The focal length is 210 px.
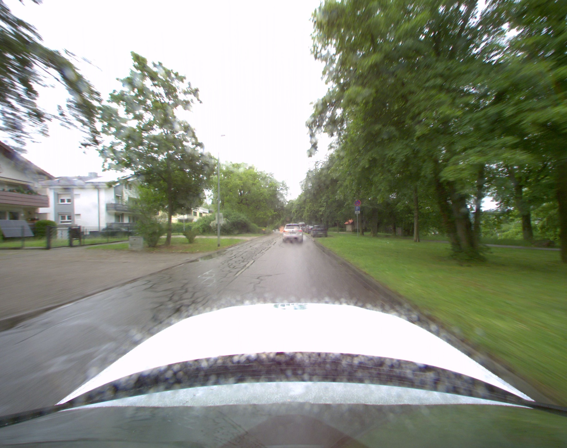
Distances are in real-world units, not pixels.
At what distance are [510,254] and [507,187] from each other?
10841 mm

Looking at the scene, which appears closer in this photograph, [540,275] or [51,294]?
[51,294]

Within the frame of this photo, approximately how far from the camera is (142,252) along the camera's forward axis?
41.3 feet

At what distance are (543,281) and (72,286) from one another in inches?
480

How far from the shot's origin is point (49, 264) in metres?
8.52

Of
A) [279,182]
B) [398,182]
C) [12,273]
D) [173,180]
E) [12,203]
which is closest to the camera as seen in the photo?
[12,273]

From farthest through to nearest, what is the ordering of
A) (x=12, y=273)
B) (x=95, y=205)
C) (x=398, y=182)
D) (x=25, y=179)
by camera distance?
(x=95, y=205)
(x=25, y=179)
(x=398, y=182)
(x=12, y=273)

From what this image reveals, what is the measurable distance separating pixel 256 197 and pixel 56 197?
1147 inches

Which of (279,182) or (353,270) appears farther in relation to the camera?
(279,182)

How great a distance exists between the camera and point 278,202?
46.0 meters

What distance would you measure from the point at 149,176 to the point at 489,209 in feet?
102

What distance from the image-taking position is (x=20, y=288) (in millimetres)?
5589

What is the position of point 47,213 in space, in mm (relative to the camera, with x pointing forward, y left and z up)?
(23655, 26779, 990)

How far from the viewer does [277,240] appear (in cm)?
2102

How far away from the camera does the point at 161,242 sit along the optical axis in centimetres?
1704

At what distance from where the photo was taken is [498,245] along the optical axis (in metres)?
16.4

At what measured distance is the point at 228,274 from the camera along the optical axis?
6.64m

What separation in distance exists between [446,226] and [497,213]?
19.6 m

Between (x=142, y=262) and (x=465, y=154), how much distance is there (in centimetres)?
1239

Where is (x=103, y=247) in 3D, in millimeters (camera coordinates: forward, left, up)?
(13603, 11793, -1541)

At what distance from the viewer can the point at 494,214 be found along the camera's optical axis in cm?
2191

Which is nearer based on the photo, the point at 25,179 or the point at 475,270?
the point at 475,270

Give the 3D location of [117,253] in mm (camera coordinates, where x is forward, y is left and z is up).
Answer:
(11843, 9478, -1686)
